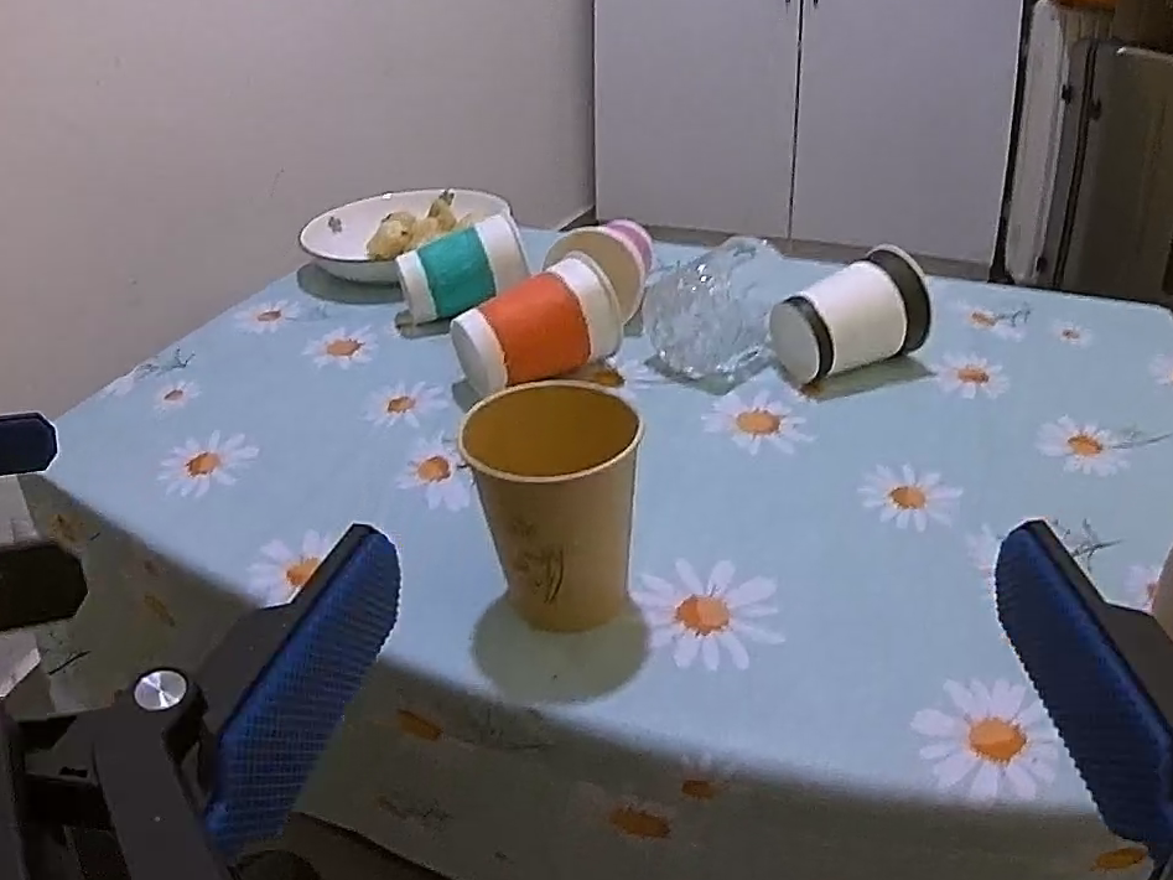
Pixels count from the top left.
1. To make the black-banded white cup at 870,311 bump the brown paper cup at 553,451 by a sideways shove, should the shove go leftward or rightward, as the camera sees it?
leftward
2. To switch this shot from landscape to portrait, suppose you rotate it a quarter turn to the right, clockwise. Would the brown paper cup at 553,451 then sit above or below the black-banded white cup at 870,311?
above
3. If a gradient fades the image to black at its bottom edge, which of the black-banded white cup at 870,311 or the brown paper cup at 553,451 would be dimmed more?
the brown paper cup
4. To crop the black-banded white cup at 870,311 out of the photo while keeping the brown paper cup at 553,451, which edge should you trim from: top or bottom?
top
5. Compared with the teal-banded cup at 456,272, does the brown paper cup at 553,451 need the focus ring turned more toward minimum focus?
yes
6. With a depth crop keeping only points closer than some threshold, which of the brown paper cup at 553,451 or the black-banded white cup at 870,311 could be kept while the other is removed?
the brown paper cup
